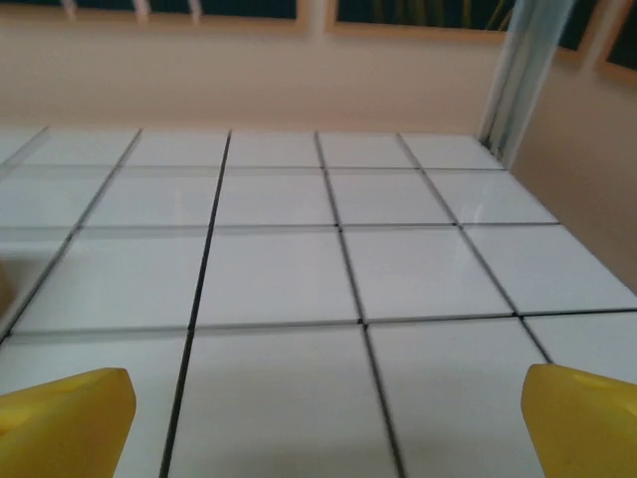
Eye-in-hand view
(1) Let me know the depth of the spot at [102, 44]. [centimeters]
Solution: Depth: 42.6 cm.
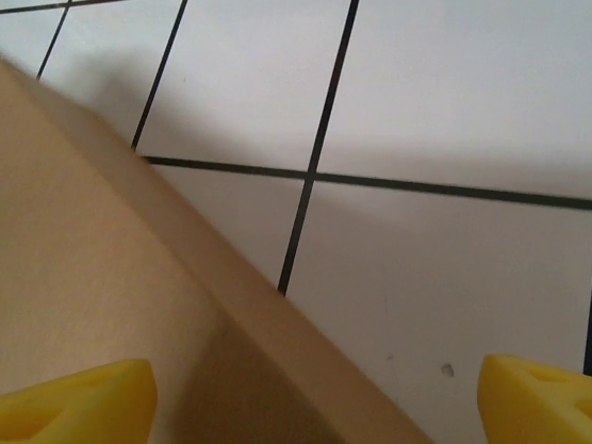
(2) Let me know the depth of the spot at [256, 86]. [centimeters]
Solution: Depth: 19.2 cm.
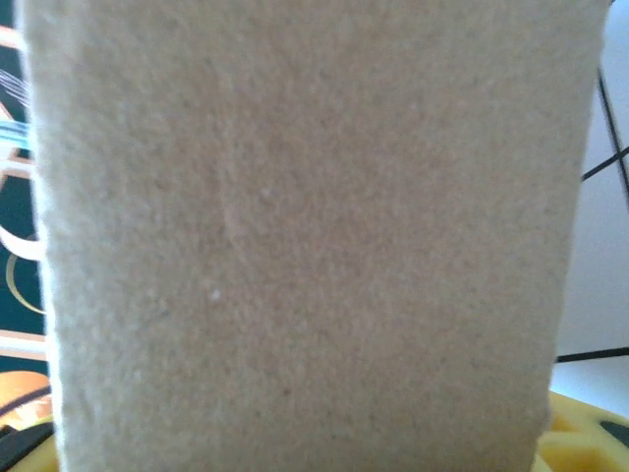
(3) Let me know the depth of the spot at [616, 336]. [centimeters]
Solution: Depth: 19.0 cm.
